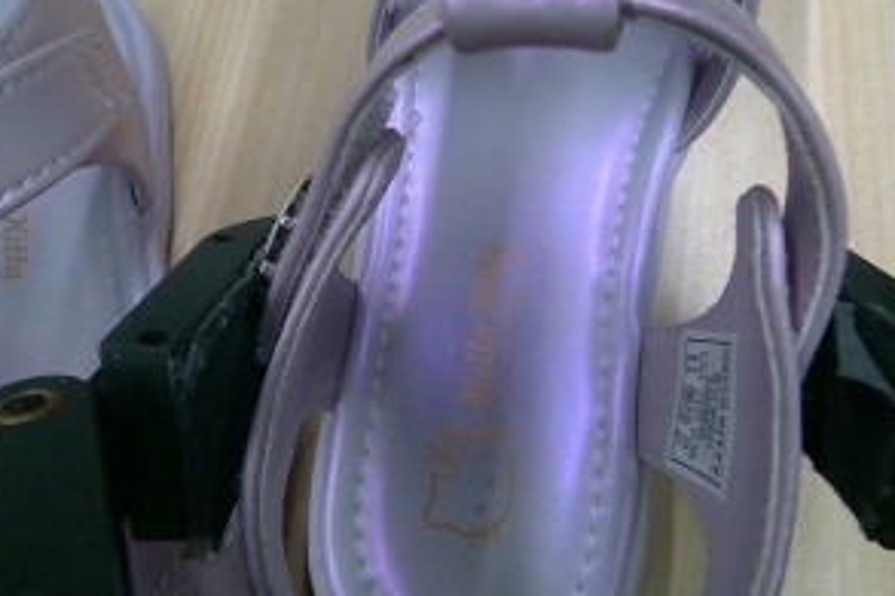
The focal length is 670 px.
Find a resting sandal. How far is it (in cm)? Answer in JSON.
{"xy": [481, 362], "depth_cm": 9.3}
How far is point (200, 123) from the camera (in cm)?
14.3
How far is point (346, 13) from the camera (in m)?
0.148
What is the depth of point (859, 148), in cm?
13.0
